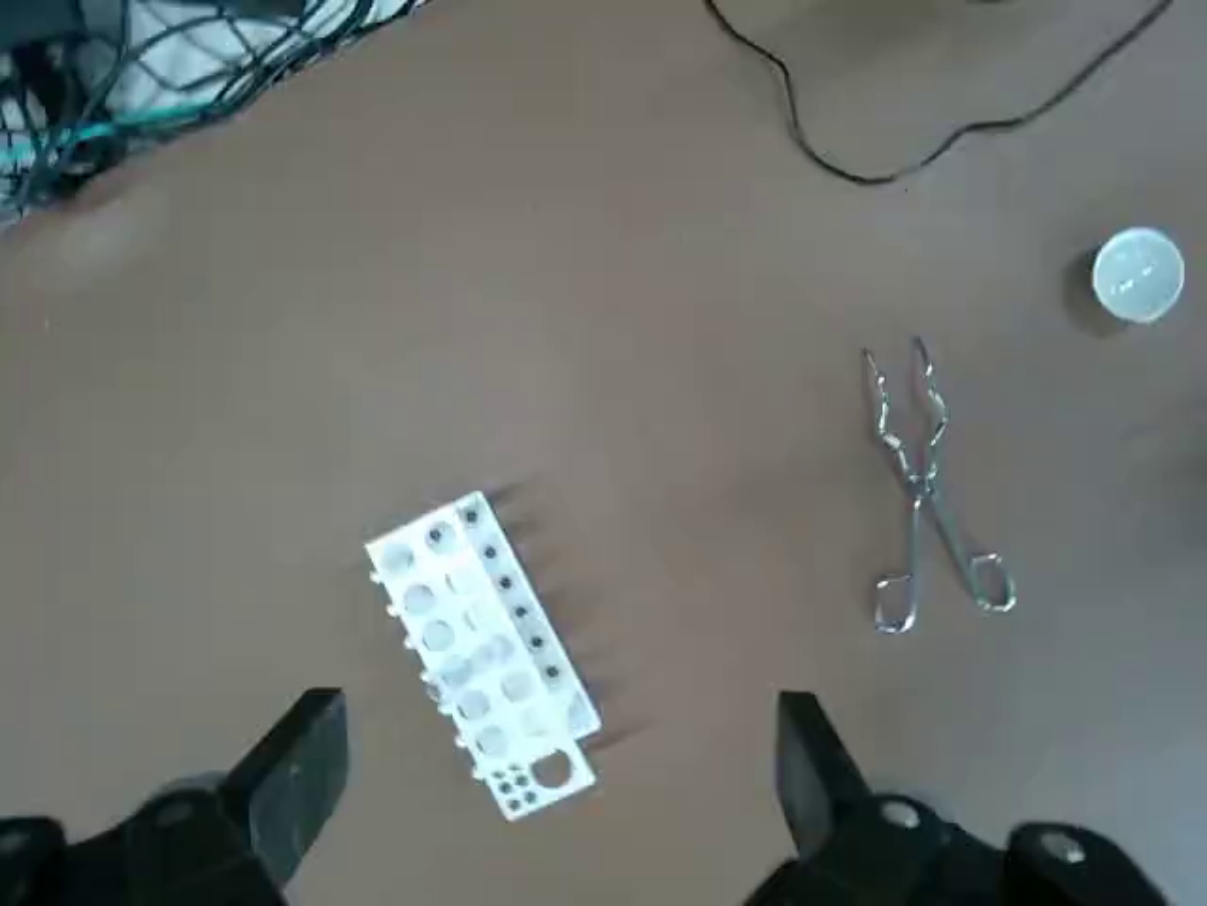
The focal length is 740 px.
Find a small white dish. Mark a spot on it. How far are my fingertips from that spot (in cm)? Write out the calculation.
Where the fingertips would meet: pixel (568, 701), depth ≈ 15.6 cm
Small white dish: pixel (1138, 265), depth ≈ 54.3 cm
Forward = object depth - fingertip depth = 54.3 - 15.6 = 38.7 cm
Right of the fingertips ≈ 40.6 cm
Down from the fingertips ≈ -19.9 cm
Straight-line distance = √(forward² + right² + down²) = √(38.7² + 40.6² + (-19.9)²) = 59.5 cm
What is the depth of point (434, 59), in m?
0.58
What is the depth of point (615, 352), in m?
0.59
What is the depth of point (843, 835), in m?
0.09
